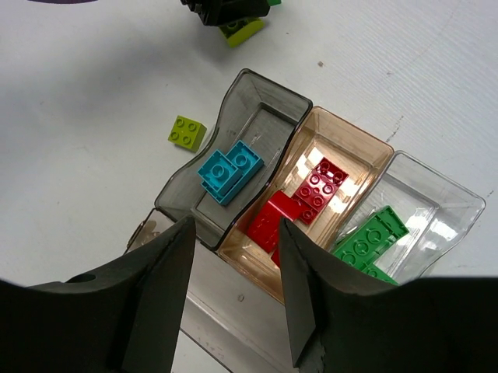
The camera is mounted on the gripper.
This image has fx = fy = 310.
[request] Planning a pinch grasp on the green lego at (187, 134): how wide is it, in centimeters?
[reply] 3.6 cm.
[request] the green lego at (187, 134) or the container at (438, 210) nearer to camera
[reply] The container.
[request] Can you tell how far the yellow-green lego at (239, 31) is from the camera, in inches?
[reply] 13.5 in.
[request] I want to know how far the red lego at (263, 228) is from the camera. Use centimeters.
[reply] 30.0 cm.
